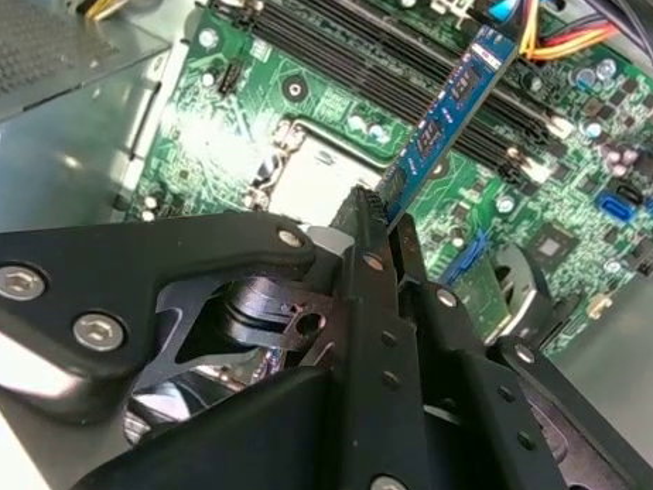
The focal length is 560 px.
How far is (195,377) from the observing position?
0.904 feet

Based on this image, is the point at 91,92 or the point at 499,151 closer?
the point at 91,92

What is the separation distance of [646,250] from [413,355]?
0.221 meters

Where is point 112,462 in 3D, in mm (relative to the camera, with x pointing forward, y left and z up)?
(63, 24, -25)

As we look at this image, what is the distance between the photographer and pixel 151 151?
0.275 m

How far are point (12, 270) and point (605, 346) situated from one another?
28.4 centimetres

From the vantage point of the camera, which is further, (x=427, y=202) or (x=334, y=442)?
(x=427, y=202)

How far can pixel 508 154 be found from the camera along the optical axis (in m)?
0.255

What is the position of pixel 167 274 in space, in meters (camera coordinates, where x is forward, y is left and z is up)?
(0.090, 0.026, -0.005)

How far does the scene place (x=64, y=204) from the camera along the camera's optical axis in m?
0.221

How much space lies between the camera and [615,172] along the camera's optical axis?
25.1 centimetres

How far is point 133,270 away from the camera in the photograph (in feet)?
0.285

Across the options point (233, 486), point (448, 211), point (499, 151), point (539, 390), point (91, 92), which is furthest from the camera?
point (448, 211)

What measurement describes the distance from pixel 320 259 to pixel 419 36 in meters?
0.146

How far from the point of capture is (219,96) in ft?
0.853

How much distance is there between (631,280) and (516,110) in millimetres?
117

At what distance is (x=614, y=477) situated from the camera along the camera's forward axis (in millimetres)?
95

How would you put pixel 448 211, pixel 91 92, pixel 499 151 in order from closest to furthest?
pixel 91 92, pixel 499 151, pixel 448 211

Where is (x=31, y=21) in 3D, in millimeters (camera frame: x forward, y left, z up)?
(205, 107, 81)

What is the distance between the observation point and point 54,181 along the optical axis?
198mm

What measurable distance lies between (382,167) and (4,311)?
0.691 ft

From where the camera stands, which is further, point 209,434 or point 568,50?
point 568,50

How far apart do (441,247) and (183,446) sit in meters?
0.232
